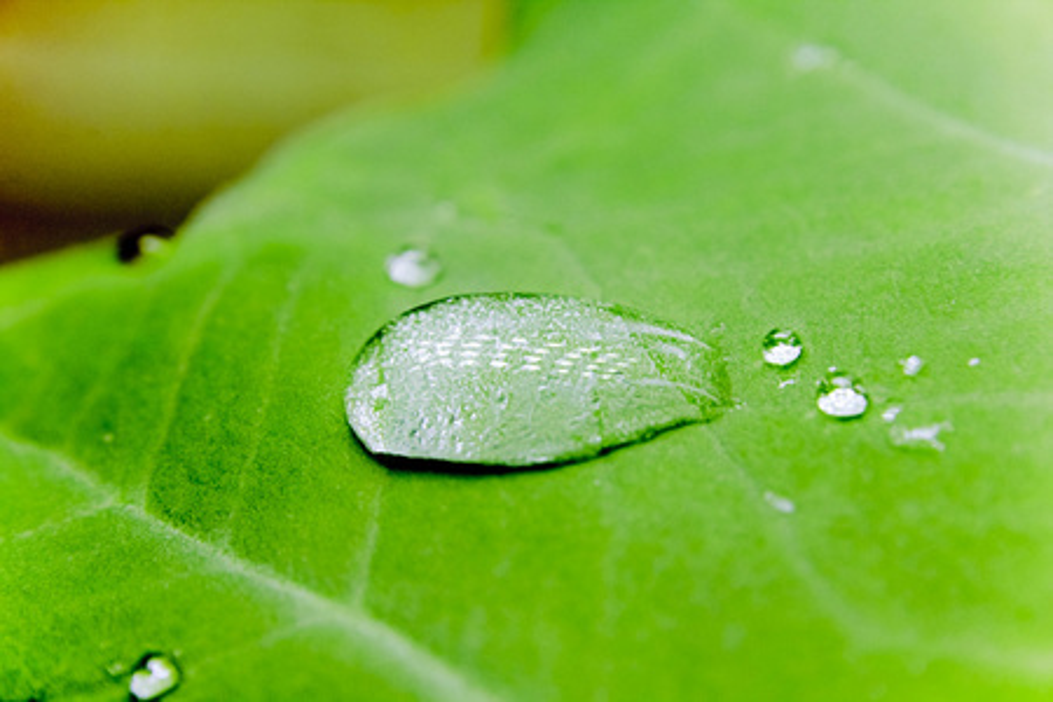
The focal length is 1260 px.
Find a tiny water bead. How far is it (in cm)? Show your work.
Location: (525, 382)
Edges: (347, 391), (726, 373)
Span in the image = √((726 − 347)² + (391 − 373)²) = 379 px
Actual span ≈ 1.7 cm
Distance = focal length × actual span / span in the image = 1260 × 1.7 / 379 = 5.7 cm
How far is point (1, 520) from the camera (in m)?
0.059
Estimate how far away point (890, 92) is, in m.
0.071
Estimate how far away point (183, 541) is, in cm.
5.5
